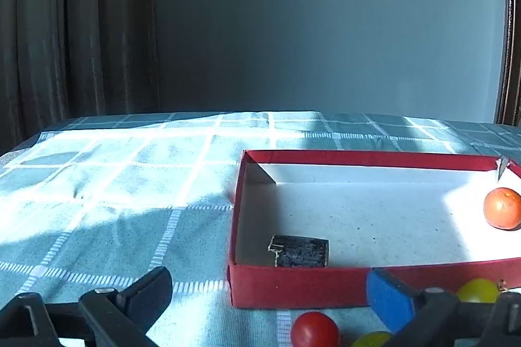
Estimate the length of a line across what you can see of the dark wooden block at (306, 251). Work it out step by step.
Physical size: about 3.5 cm
Opposite edges: (269, 251), (328, 251)
Size in pixels = 328 - 269 = 59 px
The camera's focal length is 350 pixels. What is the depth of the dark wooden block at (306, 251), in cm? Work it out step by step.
Depth = focal length * physical size / size in pixels = 350 * 3.5 / 59 = 20.8 cm
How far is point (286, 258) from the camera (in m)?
0.203
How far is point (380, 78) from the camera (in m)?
1.091
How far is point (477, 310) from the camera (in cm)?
8.4
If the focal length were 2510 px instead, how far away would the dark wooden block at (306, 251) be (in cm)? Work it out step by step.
Depth = focal length * physical size / size in pixels = 2510 * 3.5 / 59 = 148.9 cm
